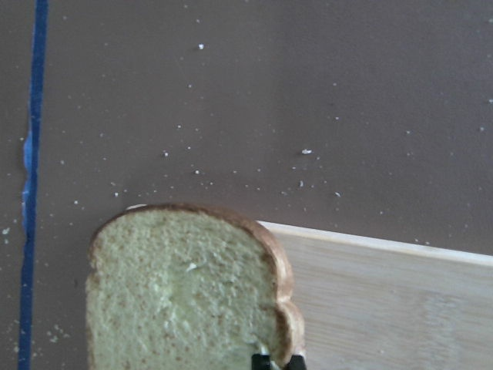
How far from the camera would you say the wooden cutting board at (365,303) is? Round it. 17 cm.
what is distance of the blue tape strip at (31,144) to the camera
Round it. 23 cm.
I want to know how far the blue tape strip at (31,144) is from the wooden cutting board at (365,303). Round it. 22 cm.
